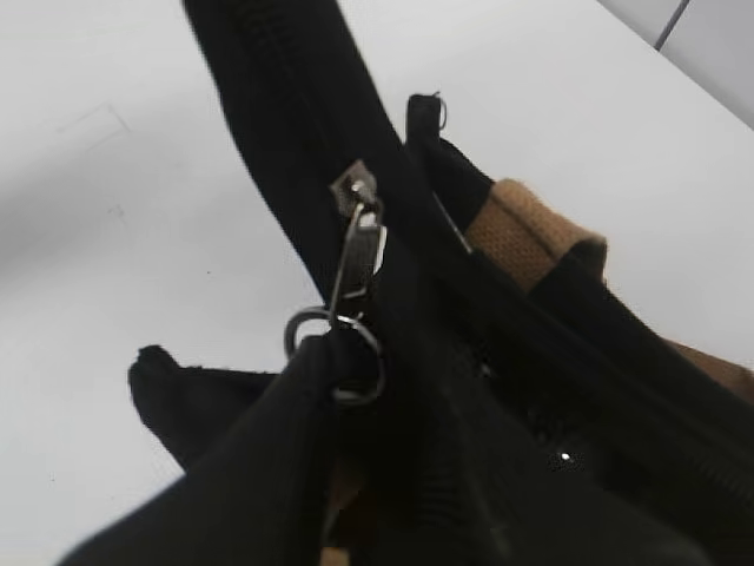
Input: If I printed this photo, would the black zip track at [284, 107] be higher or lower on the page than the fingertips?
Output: In the photo, the black zip track at [284, 107] appears higher than the fingertips.
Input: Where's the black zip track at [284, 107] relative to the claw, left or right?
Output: Left for the black zip track at [284, 107].
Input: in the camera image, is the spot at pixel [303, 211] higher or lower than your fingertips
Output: The spot at pixel [303, 211] is higher in the camera image.
